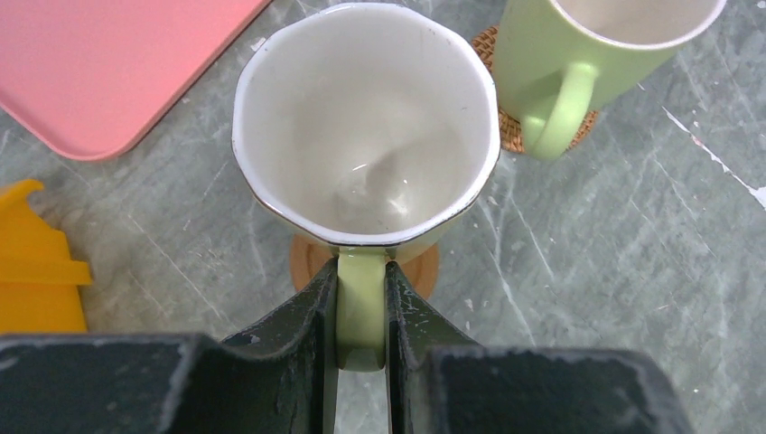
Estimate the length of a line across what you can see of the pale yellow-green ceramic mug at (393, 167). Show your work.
Actual size ≈ 7.0 cm
Edge pixels: (286, 221), (496, 116)
Size in pixels = sqrt((496 - 286)^2 + (221 - 116)^2) = 235 px
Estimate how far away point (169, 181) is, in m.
0.250
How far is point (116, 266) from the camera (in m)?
0.240
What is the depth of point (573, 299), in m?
0.242
